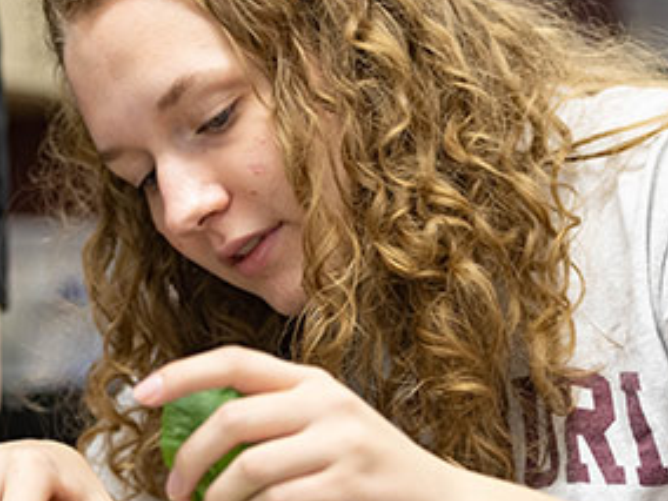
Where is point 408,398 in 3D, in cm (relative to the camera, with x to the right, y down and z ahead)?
(4, 8, 112)

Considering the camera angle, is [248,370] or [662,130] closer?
[248,370]

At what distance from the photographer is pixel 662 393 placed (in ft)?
3.57

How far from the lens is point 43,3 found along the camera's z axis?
1182 mm

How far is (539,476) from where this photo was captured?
1.11 meters

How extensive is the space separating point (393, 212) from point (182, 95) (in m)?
0.13

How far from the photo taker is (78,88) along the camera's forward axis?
3.58ft

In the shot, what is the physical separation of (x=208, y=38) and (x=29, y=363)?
7.78ft

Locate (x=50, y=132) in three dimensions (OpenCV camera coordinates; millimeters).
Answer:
(-192, -80, 1338)

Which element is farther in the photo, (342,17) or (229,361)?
(342,17)

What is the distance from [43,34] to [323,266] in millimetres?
284

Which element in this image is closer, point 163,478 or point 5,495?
point 5,495

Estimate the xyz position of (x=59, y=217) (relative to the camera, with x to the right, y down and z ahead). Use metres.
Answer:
(-0.19, -0.02, 1.36)

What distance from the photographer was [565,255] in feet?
3.59

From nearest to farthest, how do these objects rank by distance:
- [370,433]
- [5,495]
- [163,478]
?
[370,433]
[5,495]
[163,478]

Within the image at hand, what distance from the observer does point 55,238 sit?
1.40 m

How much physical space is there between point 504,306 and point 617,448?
10 centimetres

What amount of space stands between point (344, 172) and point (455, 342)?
110 mm

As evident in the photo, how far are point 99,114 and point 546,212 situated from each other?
0.25 meters

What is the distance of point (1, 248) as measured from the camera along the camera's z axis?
1.61 metres

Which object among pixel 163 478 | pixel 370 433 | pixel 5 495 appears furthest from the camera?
pixel 163 478

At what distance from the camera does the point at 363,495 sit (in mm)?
807

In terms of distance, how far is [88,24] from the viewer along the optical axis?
3.58 ft
